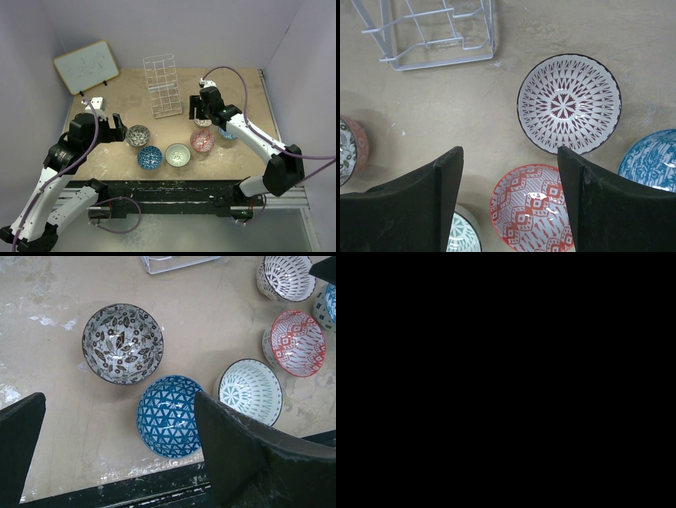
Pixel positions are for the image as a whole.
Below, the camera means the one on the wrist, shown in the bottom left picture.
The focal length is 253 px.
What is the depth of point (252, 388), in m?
0.435
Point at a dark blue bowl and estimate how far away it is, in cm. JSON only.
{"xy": [172, 415], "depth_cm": 40.7}
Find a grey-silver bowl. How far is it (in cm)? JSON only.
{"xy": [122, 344], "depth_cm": 40.7}
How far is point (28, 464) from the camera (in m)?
0.125
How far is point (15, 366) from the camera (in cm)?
37.2
